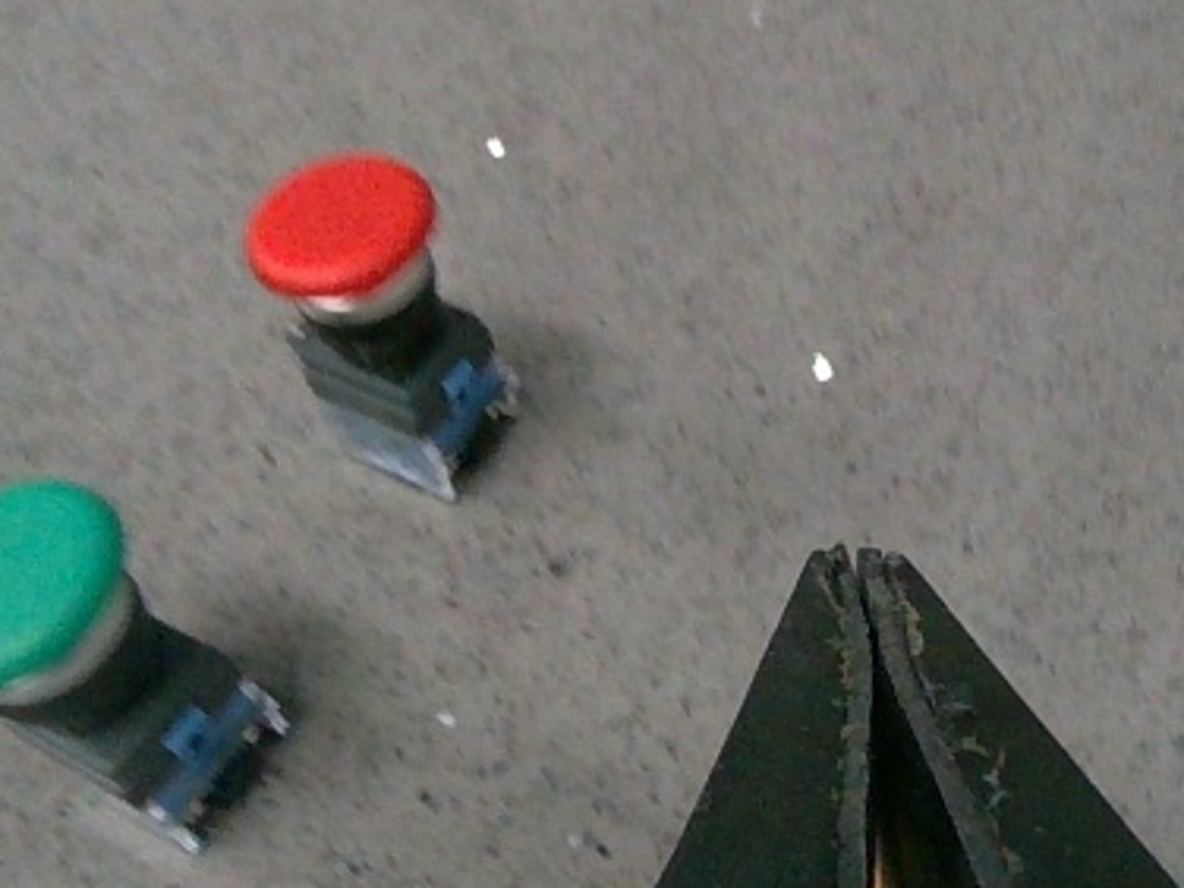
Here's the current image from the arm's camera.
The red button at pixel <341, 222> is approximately 4 cm in width.
